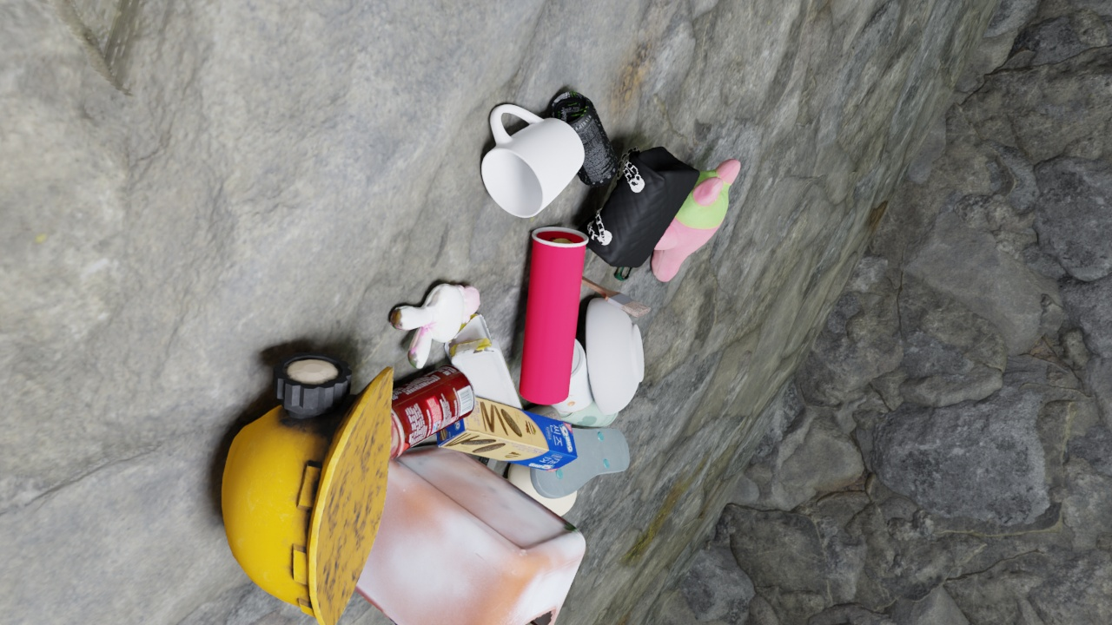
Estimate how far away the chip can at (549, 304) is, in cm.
101.9
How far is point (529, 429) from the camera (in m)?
1.152
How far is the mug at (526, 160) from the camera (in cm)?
84.6
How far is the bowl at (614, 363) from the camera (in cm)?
119.4
